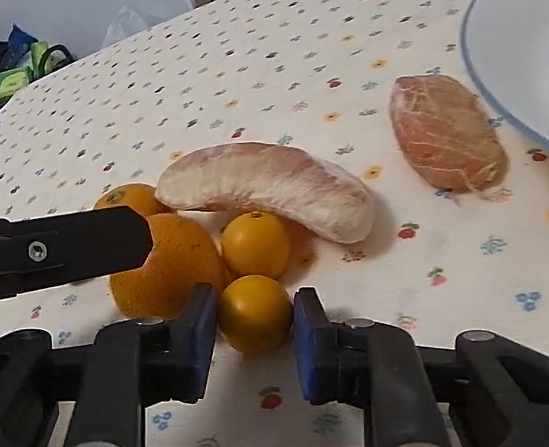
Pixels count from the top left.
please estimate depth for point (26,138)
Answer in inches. 16 in.
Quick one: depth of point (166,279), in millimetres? About 171 mm.
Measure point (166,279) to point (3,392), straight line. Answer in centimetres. Close to 10 cm.
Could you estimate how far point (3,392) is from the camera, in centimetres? About 7 cm from the camera.
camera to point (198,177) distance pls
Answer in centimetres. 21 cm or so.
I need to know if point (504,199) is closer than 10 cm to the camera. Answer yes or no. No
